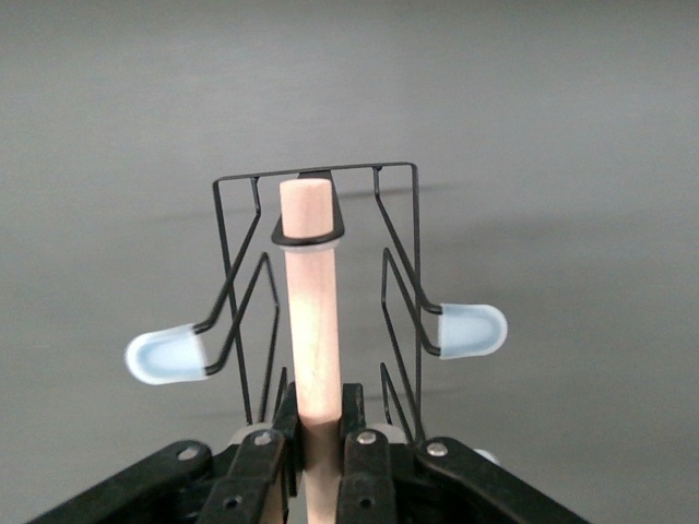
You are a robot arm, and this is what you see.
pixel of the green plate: not in frame
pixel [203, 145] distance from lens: 42.5 centimetres
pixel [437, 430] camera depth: 51.4 centimetres
